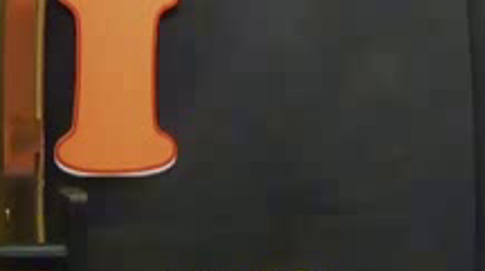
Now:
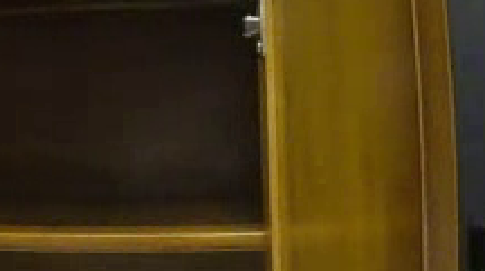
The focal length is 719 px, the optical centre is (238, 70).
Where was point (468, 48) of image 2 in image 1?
[256, 35]
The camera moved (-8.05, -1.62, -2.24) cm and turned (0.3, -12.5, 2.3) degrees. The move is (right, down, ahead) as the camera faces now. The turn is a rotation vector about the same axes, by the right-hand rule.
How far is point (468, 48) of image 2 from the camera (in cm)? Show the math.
Same point in image 1: (256, 35)
Lens distortion: too large to triangulate
Depth by eye ≈ 86.9 cm
